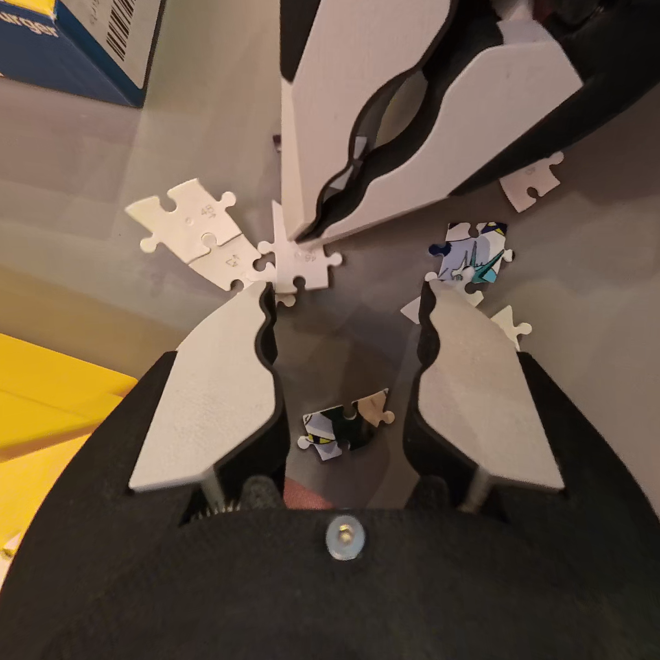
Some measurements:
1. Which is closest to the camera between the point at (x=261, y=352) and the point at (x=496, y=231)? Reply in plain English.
Between the point at (x=261, y=352) and the point at (x=496, y=231), the lens is nearest to the point at (x=261, y=352).
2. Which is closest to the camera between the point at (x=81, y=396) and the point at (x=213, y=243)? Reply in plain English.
Between the point at (x=81, y=396) and the point at (x=213, y=243), the lens is nearest to the point at (x=81, y=396).
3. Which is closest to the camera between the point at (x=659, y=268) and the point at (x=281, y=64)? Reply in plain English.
Between the point at (x=659, y=268) and the point at (x=281, y=64), the lens is nearest to the point at (x=281, y=64).
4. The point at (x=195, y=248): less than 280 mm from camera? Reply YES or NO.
YES.
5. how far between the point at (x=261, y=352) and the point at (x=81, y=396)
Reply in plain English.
A straight line from the point at (x=261, y=352) to the point at (x=81, y=396) would be 64 mm long.
